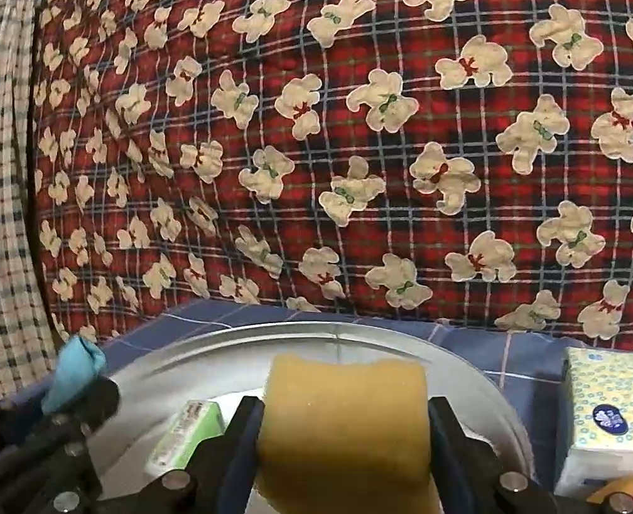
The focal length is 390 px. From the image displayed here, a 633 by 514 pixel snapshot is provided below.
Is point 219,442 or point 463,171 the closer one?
point 219,442

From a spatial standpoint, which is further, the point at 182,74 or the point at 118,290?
the point at 118,290

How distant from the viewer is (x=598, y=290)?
338mm

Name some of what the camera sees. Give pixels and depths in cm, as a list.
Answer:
- tissue pack (620, 414): 16.4 cm
- yellow sponge (347, 439): 9.2 cm

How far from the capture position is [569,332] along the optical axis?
14.47 inches

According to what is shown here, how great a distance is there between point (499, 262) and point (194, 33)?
0.489 m

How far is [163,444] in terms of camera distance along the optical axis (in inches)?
7.10

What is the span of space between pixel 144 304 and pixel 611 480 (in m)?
0.723

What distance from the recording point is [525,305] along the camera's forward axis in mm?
379

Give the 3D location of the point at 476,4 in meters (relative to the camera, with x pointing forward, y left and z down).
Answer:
(0.309, -0.155, -0.266)

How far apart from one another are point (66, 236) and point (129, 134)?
1.074ft

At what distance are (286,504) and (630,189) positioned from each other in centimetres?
40.8

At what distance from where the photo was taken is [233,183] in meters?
0.486

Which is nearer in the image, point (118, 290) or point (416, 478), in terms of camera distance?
point (416, 478)

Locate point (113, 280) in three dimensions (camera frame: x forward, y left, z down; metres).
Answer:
(0.694, 0.404, 0.037)

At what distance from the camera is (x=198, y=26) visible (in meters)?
0.450

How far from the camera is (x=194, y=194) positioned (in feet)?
1.727

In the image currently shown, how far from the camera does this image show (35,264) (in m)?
0.732
